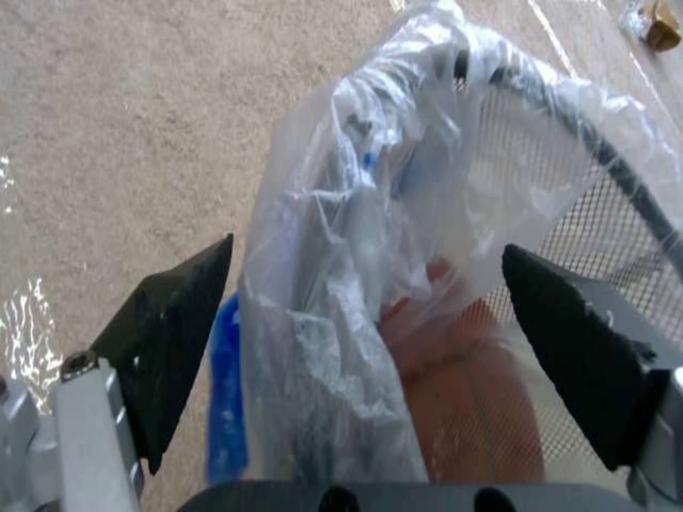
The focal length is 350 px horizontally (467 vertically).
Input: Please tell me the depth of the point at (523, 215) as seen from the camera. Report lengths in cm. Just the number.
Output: 19.0
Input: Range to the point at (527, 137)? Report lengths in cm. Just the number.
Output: 17.4
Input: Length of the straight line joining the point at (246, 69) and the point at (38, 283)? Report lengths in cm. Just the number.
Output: 27.3
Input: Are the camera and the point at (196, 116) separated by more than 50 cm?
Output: No
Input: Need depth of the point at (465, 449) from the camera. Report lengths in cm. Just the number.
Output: 30.4
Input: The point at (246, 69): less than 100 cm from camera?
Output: Yes
